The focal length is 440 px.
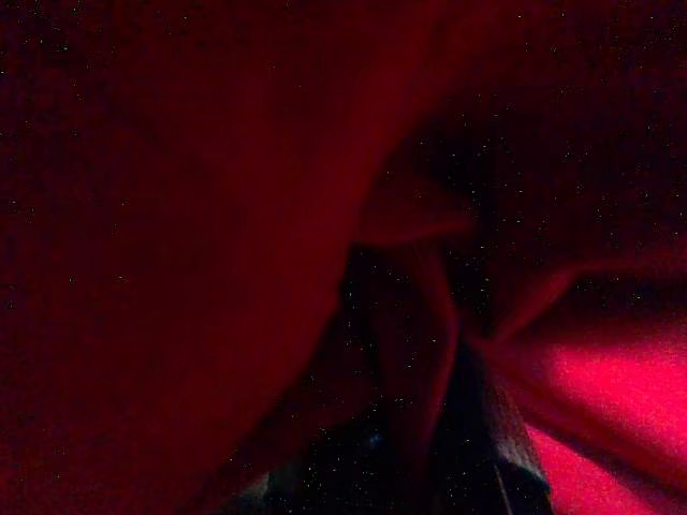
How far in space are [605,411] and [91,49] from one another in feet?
0.293

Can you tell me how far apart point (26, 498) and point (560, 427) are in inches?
3.11

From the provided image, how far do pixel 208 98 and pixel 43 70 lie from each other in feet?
0.055

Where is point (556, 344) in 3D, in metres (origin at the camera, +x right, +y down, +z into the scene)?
(0.036, 0.015, 0.075)

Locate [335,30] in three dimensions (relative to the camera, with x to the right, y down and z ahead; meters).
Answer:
(-0.001, -0.025, 0.047)

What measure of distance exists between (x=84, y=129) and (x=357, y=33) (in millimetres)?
38

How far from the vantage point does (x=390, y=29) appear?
51mm

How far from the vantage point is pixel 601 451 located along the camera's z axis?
0.258 feet

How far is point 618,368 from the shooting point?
0.073 m

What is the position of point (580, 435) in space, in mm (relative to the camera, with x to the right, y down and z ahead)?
(41, 32, 77)

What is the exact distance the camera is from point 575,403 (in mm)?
73

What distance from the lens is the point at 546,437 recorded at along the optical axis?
8.7cm

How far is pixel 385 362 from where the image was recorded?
0.062 m

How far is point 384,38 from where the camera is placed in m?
0.051

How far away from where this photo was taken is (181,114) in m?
0.057

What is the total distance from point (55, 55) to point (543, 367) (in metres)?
0.080

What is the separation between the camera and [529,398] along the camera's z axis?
0.075 meters
